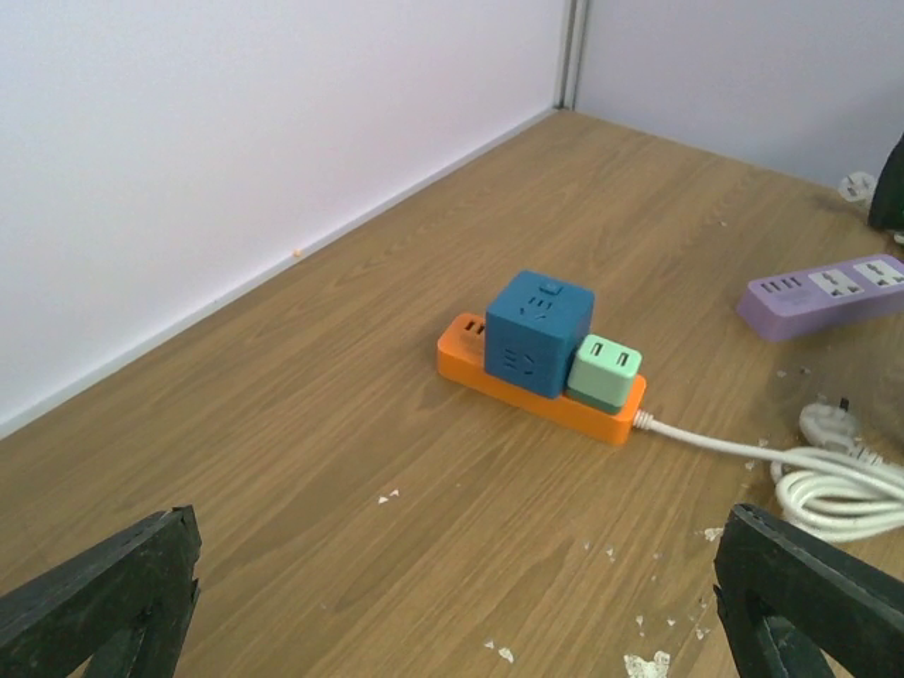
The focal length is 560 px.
[request] A tight bounding box around the purple power strip must grow to also include the blue cube adapter. Which side edge has to be pushed outward, the left or right one?
[reply] left
[request] The purple power strip should sit in the middle of the final image. Adding canvas is not allowed, only trimming: which side, left or right?
[reply] left
